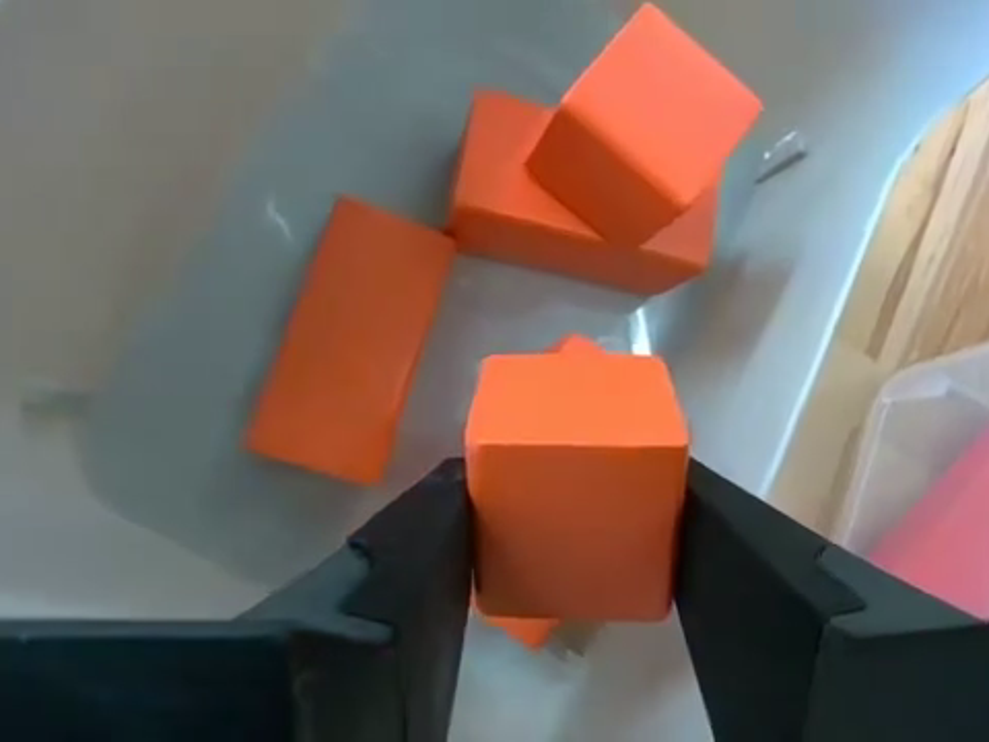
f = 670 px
Prompt: How far are the pincers' tips from the orange block at pixel 575,503?
Response: 2.1 cm

